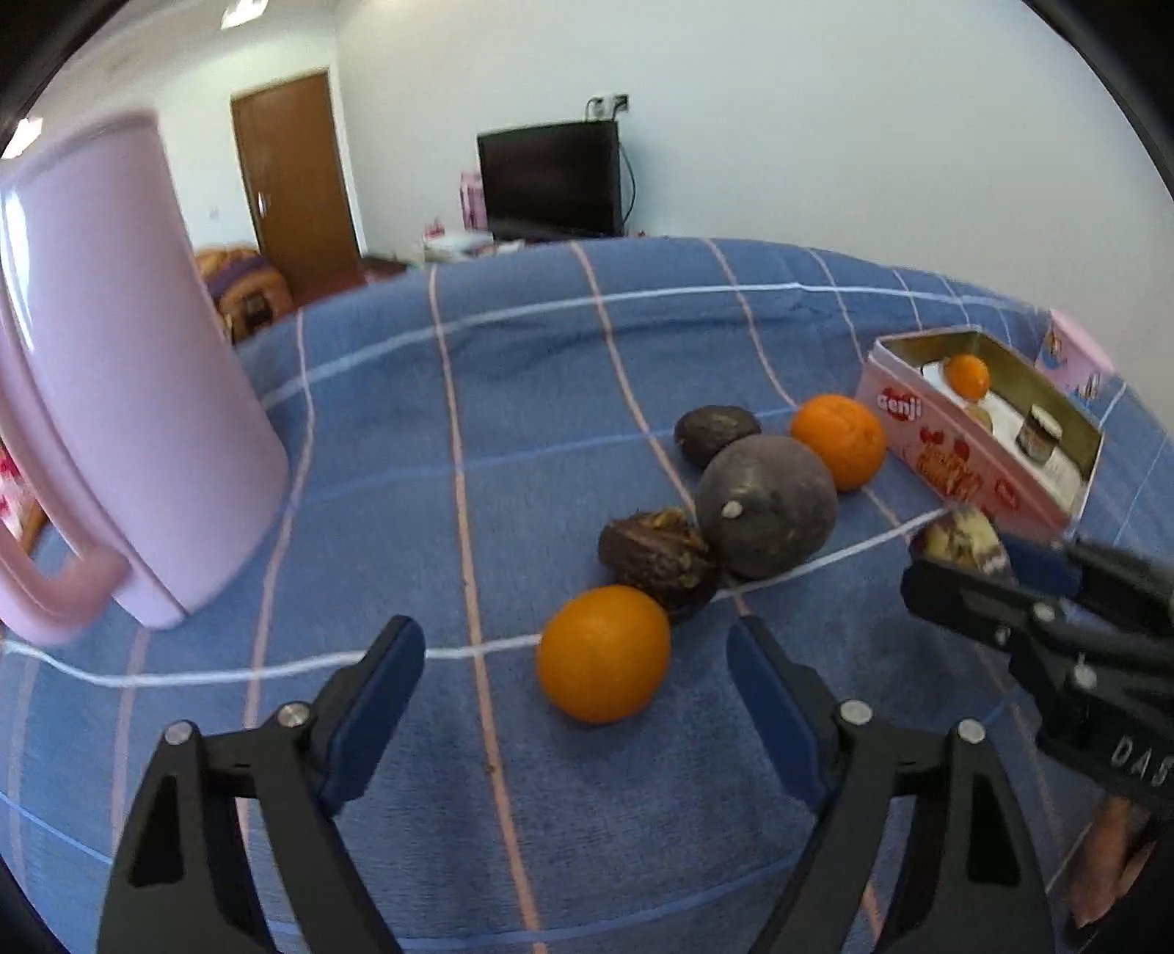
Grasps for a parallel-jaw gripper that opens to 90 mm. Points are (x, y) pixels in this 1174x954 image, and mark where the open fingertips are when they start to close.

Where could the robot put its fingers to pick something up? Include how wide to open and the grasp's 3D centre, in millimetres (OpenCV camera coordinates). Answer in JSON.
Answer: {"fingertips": [[671, 466], [783, 633]], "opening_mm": 80, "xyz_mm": [51, 13, 148]}

